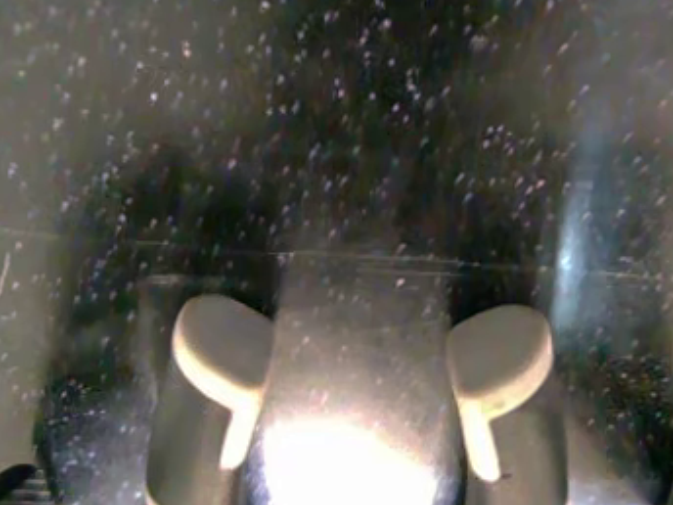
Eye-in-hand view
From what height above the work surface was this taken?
The camera is at 7.3 centimetres.
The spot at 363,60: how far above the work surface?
Its height is 0.0 centimetres.
